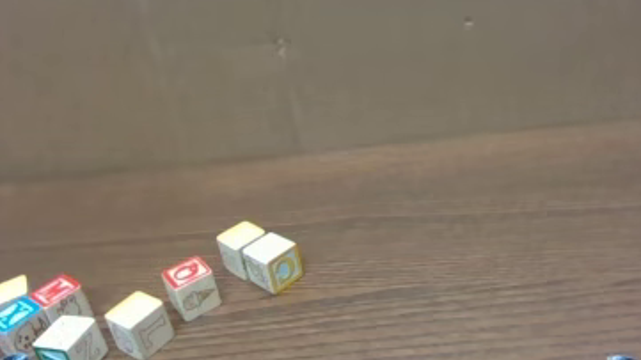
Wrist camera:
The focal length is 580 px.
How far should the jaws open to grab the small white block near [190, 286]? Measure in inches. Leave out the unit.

1.3

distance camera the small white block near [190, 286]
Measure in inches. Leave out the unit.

16.1

